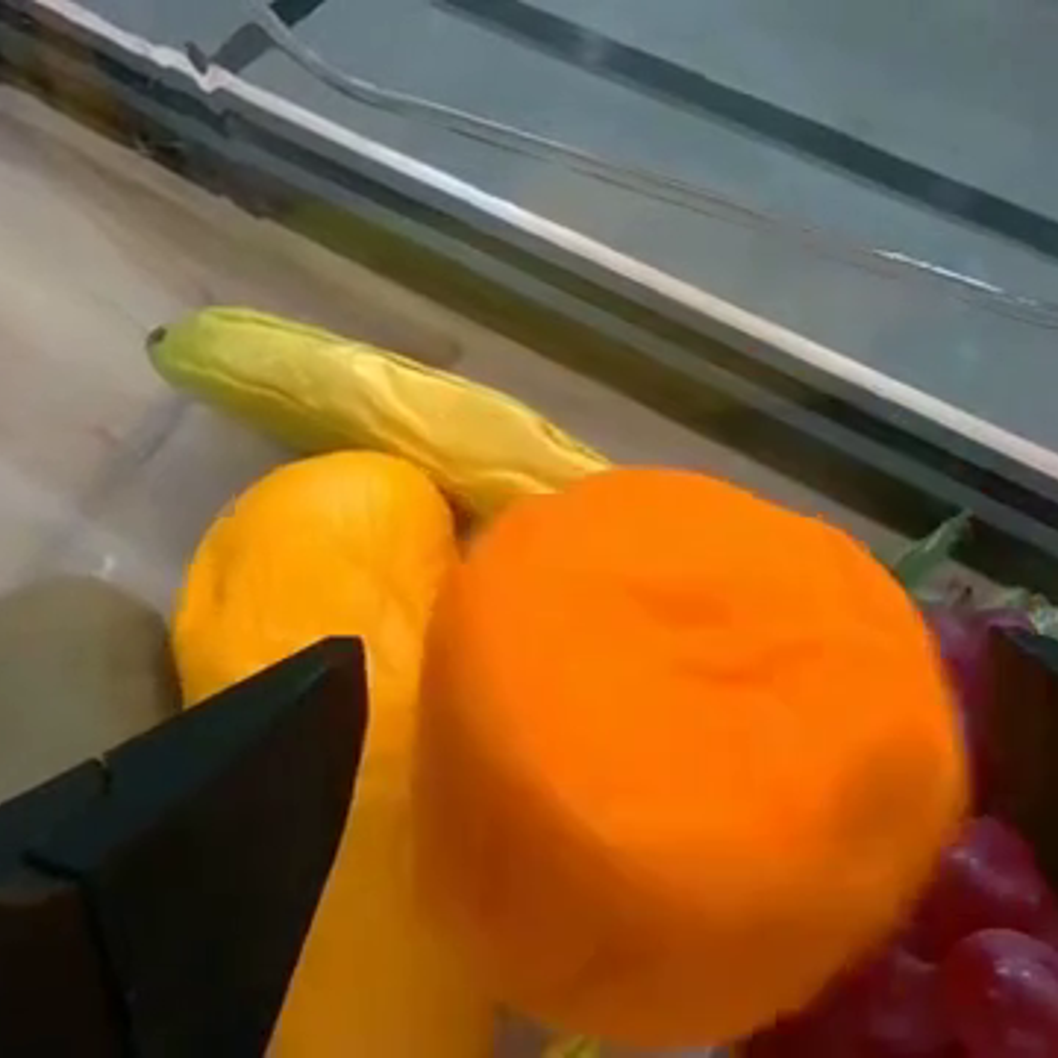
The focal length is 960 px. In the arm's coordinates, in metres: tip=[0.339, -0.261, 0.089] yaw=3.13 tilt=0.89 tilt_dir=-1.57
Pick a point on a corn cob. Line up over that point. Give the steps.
Corn cob: at (380, 398)
Spot straight below the gripper: (699, 681)
Error right in the image ≈ -0.058 m
Error up in the image ≈ 0.080 m
Image right, in the arm's axes = (cos(yaw), sin(yaw)) = (cos(3.13), sin(3.13)) = (-1.000, 0.012)
Image up, in the arm's axes = (-sin(yaw), cos(yaw)) = (-0.012, -1.000)
Move = error right × image right + error up × image up = -0.058 × (-1.000, 0.012) + 0.080 × (-0.012, -1.000) = (0.057, -0.081) m
Target = tip + move = (0.339, -0.261) + (0.057, -0.081) = (0.396, -0.342) m
Distance to move = √(0.057² + (-0.081)²) = 0.099 m
Lined up before the move (within 0.02 m)? 0.099 ≥ 0.02, so no
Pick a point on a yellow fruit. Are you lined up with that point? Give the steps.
Yellow fruit: at (304, 592)
Spot straight below the gripper: (699, 681)
Error right in the image ≈ -0.061 m
Error up in the image ≈ 0.031 m
Image right, in the arm's axes = (cos(yaw), sin(yaw)) = (cos(3.13), sin(3.13)) = (-1.000, 0.012)
Image up, in the arm's axes = (-sin(yaw), cos(yaw)) = (-0.012, -1.000)
Move = error right × image right + error up × image up = -0.061 × (-1.000, 0.012) + 0.031 × (-0.012, -1.000) = (0.061, -0.032) m
Target = tip + move = (0.339, -0.261) + (0.061, -0.032) = (0.400, -0.293) m
Distance to move = √(0.061² + (-0.032)²) = 0.069 m
Lined up (within 0.02 m)? 0.069 ≥ 0.02, so no
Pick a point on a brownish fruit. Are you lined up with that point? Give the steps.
Brownish fruit: at (27, 692)
Spot straight below the gripper: (699, 681)
Error right in the image ≈ -0.104 m
Error up in the image ≈ 0.013 m
Image right, in the arm's axes = (cos(yaw), sin(yaw)) = (cos(3.13), sin(3.13)) = (-1.000, 0.012)
Image up, in the arm's axes = (-sin(yaw), cos(yaw)) = (-0.012, -1.000)
Move = error right × image right + error up × image up = -0.104 × (-1.000, 0.012) + 0.013 × (-0.012, -1.000) = (0.104, -0.014) m
Target = tip + move = (0.339, -0.261) + (0.104, -0.014) = (0.443, -0.275) m
Distance to move = √(0.104² + (-0.014)²) = 0.105 m
Lined up (within 0.02 m)? 0.105 ≥ 0.02, so no
